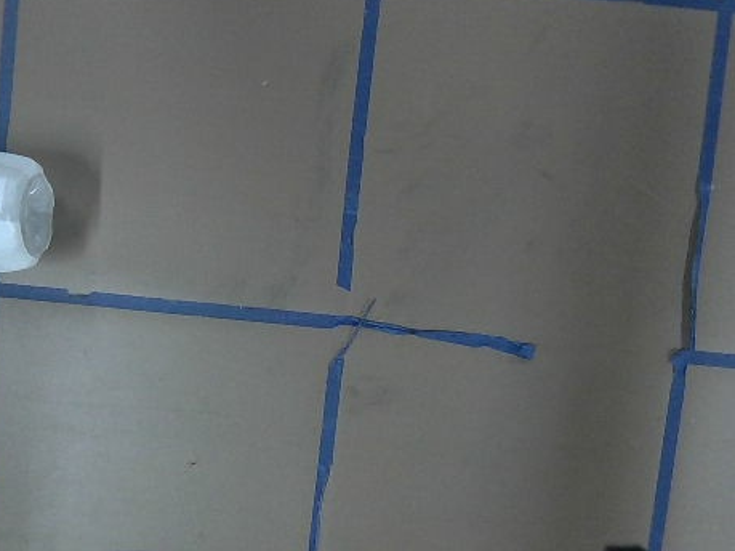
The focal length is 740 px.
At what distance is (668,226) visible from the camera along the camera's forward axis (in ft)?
1.748

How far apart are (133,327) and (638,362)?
0.355 m

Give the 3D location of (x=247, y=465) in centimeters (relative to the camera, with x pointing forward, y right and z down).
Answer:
(51.9, -8.5, 13.5)

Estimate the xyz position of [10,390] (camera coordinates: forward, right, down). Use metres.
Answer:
(0.505, -0.251, 0.081)

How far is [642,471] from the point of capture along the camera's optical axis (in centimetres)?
53.8

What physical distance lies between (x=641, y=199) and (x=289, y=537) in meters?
0.342

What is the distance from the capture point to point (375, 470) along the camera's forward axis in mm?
525

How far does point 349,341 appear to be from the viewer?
520mm

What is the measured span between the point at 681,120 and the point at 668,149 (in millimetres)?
21

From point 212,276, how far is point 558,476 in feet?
0.926

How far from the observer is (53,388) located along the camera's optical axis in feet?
1.665

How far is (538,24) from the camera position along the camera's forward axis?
1.710ft

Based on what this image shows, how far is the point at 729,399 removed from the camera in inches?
21.27

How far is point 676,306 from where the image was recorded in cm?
53.5

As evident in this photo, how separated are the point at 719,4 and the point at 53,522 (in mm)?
587

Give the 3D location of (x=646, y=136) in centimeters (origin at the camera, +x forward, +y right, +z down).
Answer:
(52.9, 19.1, -9.5)

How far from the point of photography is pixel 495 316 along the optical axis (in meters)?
0.527

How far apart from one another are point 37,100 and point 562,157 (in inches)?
14.30
